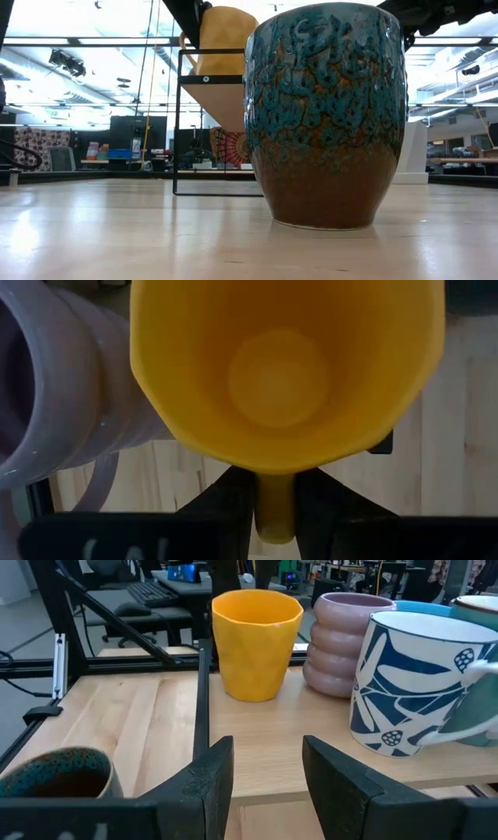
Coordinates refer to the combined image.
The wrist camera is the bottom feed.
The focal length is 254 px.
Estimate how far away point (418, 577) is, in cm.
360.8
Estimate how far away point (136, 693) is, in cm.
56.9
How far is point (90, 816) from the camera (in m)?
0.035
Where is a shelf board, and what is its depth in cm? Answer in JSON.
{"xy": [260, 735], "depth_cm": 24.1}
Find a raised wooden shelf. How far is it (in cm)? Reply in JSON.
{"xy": [281, 742], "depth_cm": 23.3}
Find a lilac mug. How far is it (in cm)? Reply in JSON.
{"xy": [342, 642], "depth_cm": 25.9}
